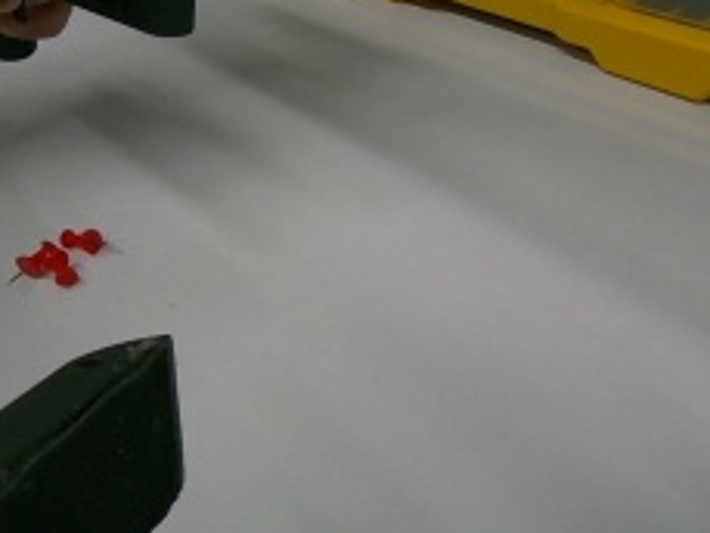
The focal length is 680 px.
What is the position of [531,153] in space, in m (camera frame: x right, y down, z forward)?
(0.071, -0.045, 0.265)

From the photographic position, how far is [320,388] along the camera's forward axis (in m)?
0.197

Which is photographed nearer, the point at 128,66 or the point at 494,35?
the point at 494,35

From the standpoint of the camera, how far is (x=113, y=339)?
230 millimetres

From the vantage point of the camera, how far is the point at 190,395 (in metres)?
0.205

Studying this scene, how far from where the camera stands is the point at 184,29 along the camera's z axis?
22.5cm

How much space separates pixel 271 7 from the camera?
0.426 metres

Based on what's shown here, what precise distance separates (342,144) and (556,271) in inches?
4.71

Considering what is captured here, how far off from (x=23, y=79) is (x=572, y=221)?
324 millimetres

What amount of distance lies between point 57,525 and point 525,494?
121mm

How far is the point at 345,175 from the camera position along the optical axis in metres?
0.277

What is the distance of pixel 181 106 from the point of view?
0.346 meters

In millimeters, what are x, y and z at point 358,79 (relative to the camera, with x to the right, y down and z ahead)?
(3, -91, 337)

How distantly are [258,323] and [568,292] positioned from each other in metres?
0.099

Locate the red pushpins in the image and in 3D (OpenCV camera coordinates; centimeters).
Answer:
(60, 258), at (-10.7, -0.2, 26.2)

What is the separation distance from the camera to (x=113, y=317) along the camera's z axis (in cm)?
23.9

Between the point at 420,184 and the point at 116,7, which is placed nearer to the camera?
the point at 116,7

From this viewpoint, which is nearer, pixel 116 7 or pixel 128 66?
pixel 116 7
